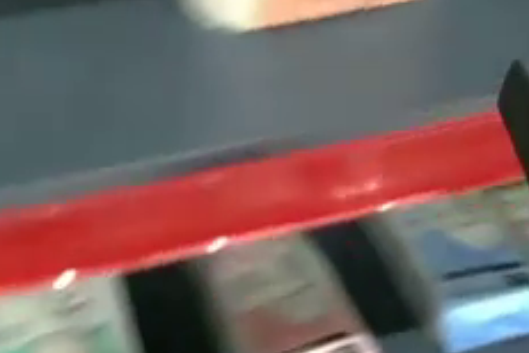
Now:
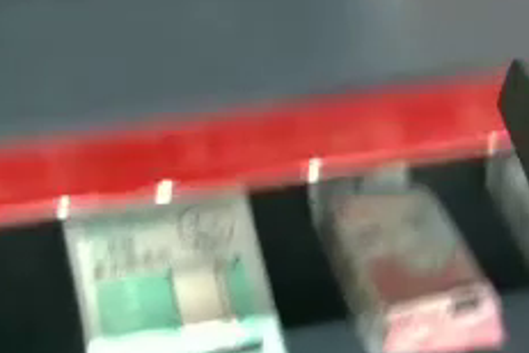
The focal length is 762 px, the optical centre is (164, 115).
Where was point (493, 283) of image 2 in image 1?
[371, 327]
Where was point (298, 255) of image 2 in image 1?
[173, 310]
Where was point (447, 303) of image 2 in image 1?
[326, 351]
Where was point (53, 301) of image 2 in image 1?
out of view
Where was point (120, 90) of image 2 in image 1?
out of view
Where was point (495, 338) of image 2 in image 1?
out of view
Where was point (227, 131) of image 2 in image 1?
[49, 222]
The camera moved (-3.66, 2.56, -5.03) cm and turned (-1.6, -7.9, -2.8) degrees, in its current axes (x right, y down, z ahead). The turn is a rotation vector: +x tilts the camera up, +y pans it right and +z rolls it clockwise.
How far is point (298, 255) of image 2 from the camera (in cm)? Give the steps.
Match in image 1: (173, 310)
Lens distortion: small
Corrected for the turn = (173, 310) rotated by (1.6, 7.9, 2.8) degrees = (269, 292)
Disparity in y = 292 - 255 = 37 px
Pixels from centre = 292 - 115 = 177 px
Depth = (focal length * move down - pixels from centre * move ahead) / disparity = (762 * 2.56 - 177 * (-5.03)) / 37 = (1950.72 - (-890.31)) / 37 = 2841.03 / 37 = 76.8 cm
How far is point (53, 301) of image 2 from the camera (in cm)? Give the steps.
Match in image 1: out of view, so can't triangulate
Estimated depth ≈ 76.8 cm
